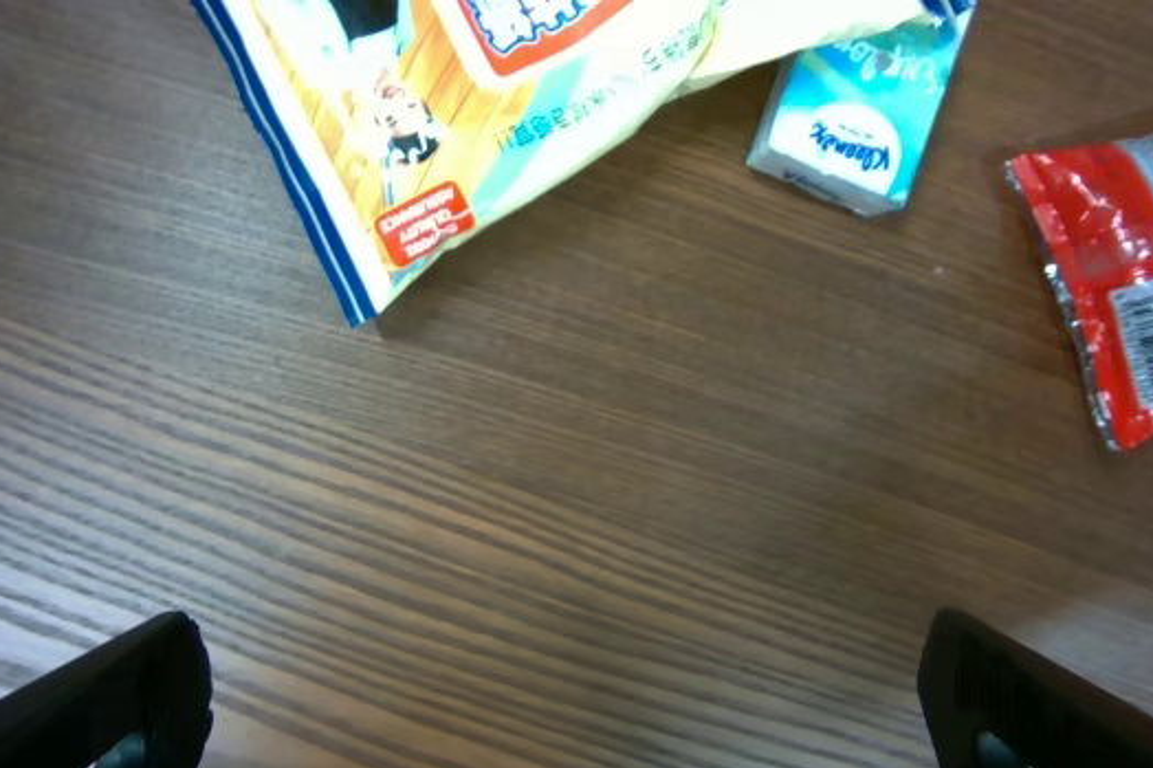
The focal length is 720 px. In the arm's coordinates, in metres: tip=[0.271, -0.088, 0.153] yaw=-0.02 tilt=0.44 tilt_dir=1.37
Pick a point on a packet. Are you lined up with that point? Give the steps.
Packet: at (1147, 207)
Spot straight below the gripper: (522, 482)
Error right in the image ≈ 0.224 m
Error up in the image ≈ 0.102 m
Image right, in the arm's axes = (cos(yaw), sin(yaw)) = (cos(-0.02), sin(-0.02)) = (1.000, -0.020)
Image up, in the arm's axes = (-sin(yaw), cos(yaw)) = (0.020, 1.000)
Move = error right × image right + error up × image up = 0.224 × (1.000, -0.020) + 0.102 × (0.020, 1.000) = (0.226, 0.098) m
Goal = tip + move = (0.271, -0.088) + (0.226, 0.098) = (0.497, 0.010) m
Distance to move = √(0.226² + 0.098²) = 0.246 m
Lined up (within 0.02 m)? 0.246 ≥ 0.02, so no
